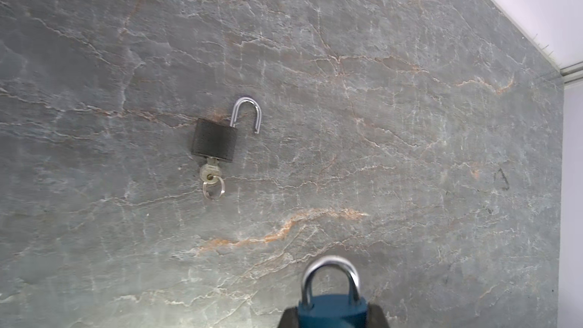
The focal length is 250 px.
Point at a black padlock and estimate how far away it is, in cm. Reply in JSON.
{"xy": [215, 137], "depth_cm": 21.0}
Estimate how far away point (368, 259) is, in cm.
29.1
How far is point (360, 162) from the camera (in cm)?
29.5
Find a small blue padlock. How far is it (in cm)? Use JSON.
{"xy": [333, 315], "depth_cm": 8.5}
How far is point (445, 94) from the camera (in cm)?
37.6
